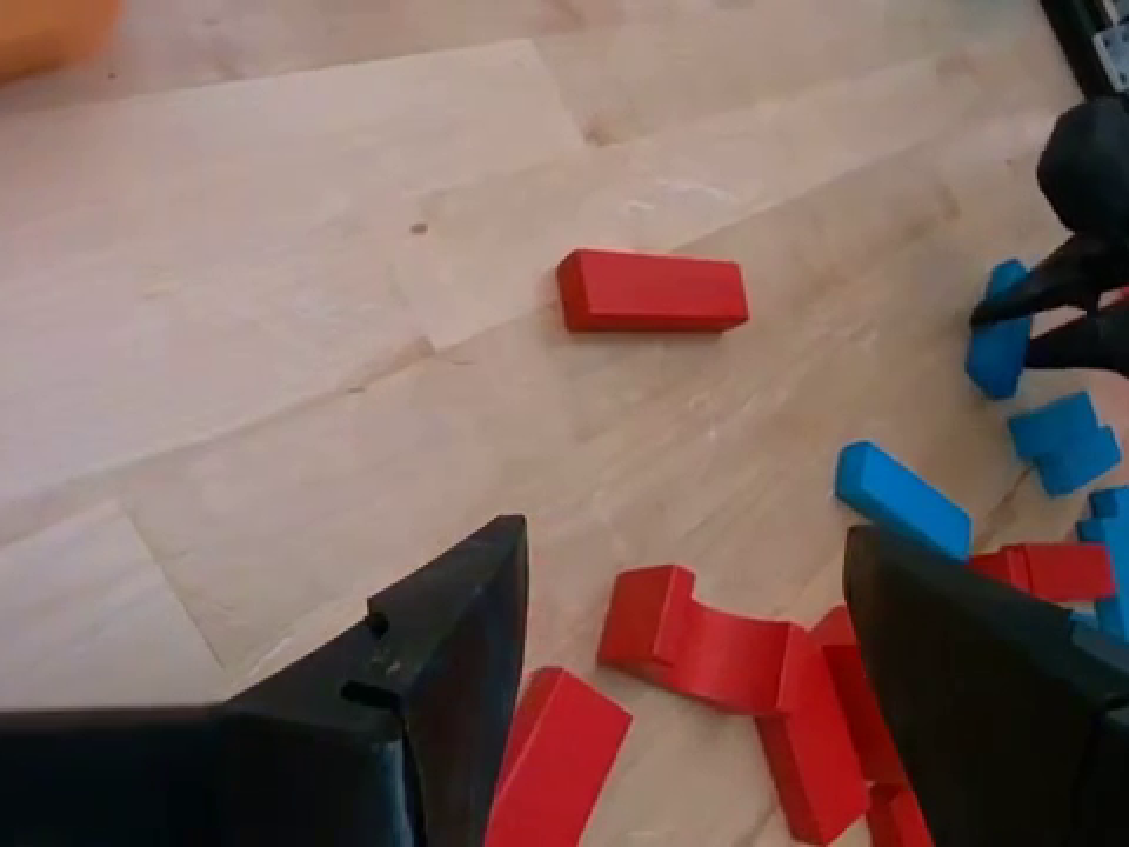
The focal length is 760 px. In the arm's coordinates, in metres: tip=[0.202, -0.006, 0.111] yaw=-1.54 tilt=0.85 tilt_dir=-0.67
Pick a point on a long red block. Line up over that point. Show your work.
Long red block: at (702, 650)
Where the gripper would land: (386, 600)
Offset right in the picture ~ 0.098 m
Offset up in the picture ~ -0.014 m
Picture right, in the arm's axes = (cos(yaw), sin(yaw)) = (cos(-1.54), sin(-1.54)) = (0.031, -1.000)
Picture up, in the arm's axes = (-sin(yaw), cos(yaw)) = (1.000, 0.031)
Move = offset right * picture right + offset up * picture up = 0.098 * (0.031, -1.000) + (-0.014) * (1.000, 0.031) = (-0.011, -0.098) m
Target = tip + move = (0.202, -0.006) + (-0.011, -0.098) = (0.191, -0.104) m
Length of the move = sqrt((-0.011)**2 + (-0.098)**2) = 0.099 m
Lined up already (within 0.02 m)? 0.099 >= 0.02, so no
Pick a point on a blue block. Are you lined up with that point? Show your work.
Blue block: at (880, 485)
Where the gripper would land: (386, 600)
Offset right in the picture ~ 0.203 m
Offset up in the picture ~ 0.052 m
Picture right, in the arm's axes = (cos(yaw), sin(yaw)) = (cos(-1.54), sin(-1.54)) = (0.031, -1.000)
Picture up, in the arm's axes = (-sin(yaw), cos(yaw)) = (1.000, 0.031)
Move = offset right * picture right + offset up * picture up = 0.203 * (0.031, -1.000) + 0.052 * (1.000, 0.031) = (0.058, -0.201) m
Target = tip + move = (0.202, -0.006) + (0.058, -0.201) = (0.260, -0.207) m
Length of the move = sqrt(0.058**2 + (-0.201)**2) = 0.209 m
Lined up (within 0.02 m)? 0.209 >= 0.02, so no
